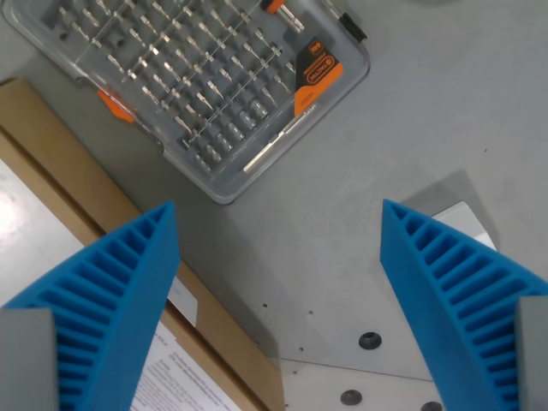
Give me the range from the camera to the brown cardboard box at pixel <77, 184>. ~12.2 inches
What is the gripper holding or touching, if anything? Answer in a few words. Nothing, it's open and empty.
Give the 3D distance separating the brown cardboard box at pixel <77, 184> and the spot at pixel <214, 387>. ~6.3 inches
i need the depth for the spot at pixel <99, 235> ~12.1 inches
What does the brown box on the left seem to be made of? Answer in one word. Cardboard
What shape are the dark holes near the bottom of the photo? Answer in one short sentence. They are round.
